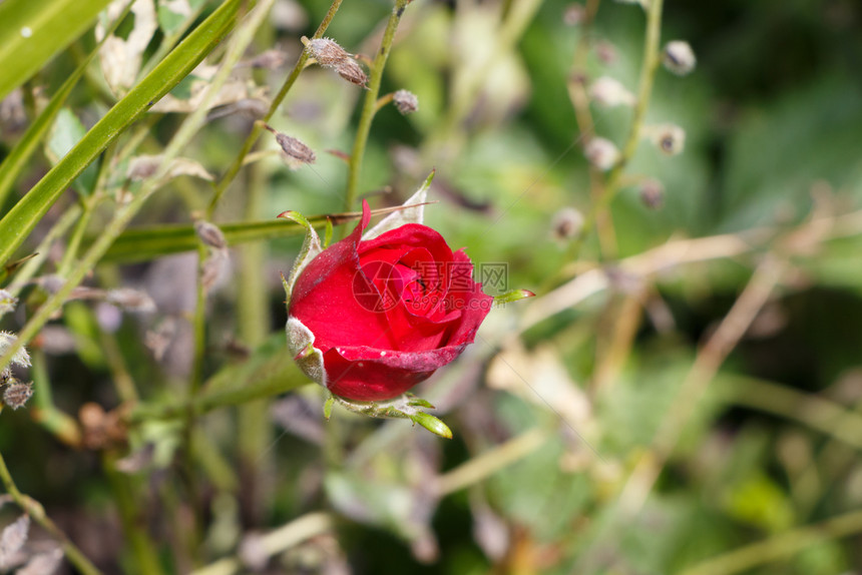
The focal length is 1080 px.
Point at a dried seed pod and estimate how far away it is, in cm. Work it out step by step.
Position in the image: (336, 59)
Opposite edges: (303, 37), (367, 82)
Size in pixels = sqrt((367 - 303)^2 + (82 - 37)^2) = 78 px
True size ≈ 1.3 cm
Depth = focal length * true size / size in pixels = 1080 * 1.3 / 78 = 18.0 cm
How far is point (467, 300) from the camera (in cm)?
17.4
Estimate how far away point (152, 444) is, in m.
0.249
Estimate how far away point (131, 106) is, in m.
0.178
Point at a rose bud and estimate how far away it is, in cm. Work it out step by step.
Position in the image: (381, 306)
Opposite edges: (293, 352), (469, 259)
Size in pixels = sqrt((469 - 293)^2 + (352 - 259)^2) = 199 px
True size ≈ 3.3 cm
Depth = focal length * true size / size in pixels = 1080 * 3.3 / 199 = 17.9 cm
